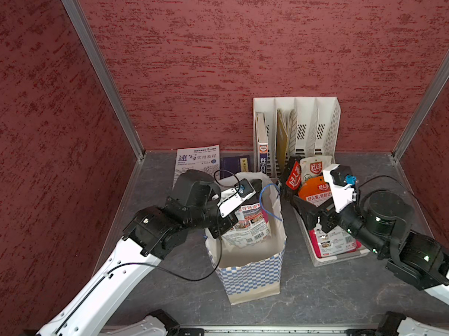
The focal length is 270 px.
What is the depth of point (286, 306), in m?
0.822
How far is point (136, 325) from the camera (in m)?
0.589
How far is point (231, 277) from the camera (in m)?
0.647
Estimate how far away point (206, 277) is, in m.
0.492
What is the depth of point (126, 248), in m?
0.433
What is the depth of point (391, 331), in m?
0.647
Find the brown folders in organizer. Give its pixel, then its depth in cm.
(286, 130), 98.6 cm
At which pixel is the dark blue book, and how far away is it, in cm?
(228, 165), 117.1 cm
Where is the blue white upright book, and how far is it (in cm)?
(262, 138), 93.4 cm
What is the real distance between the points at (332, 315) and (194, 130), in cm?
87.9
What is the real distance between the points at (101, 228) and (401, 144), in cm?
128.1
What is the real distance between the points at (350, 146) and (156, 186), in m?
0.885
